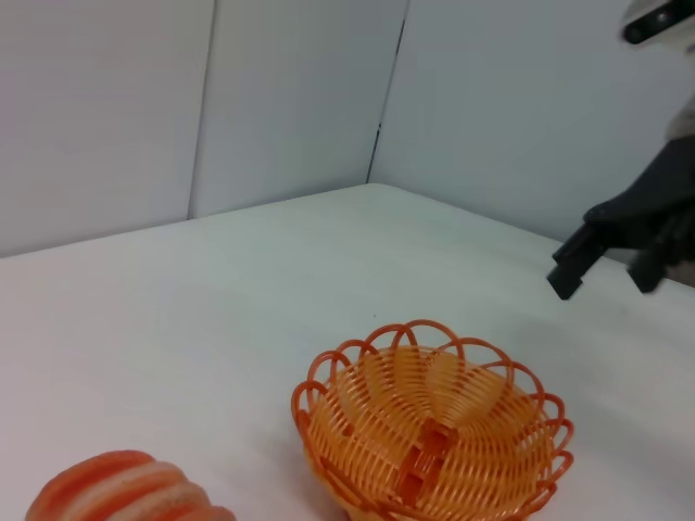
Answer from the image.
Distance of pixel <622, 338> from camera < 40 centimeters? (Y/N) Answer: N
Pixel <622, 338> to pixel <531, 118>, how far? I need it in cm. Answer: ~35.2 centimeters
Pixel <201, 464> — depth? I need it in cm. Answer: ~31.5 centimeters
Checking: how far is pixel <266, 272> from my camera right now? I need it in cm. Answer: ~54.7 centimeters
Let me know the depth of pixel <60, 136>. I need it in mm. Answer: ~473 millimeters
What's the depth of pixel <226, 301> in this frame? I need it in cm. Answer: ~48.2 centimeters
